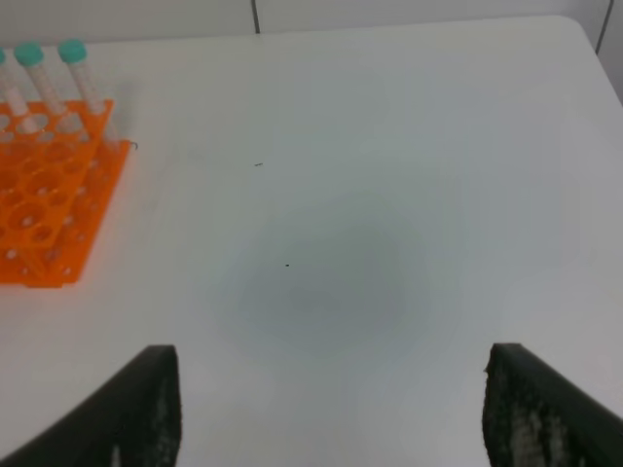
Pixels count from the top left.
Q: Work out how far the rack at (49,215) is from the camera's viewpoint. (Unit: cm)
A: 43.9 cm
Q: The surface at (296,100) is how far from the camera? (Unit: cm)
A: 59.5 cm
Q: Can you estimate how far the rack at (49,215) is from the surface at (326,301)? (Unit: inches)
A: 8.4 in
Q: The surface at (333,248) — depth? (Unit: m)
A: 0.468 m
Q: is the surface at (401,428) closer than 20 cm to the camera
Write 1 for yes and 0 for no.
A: 0
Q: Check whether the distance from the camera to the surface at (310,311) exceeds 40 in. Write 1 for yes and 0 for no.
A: 0
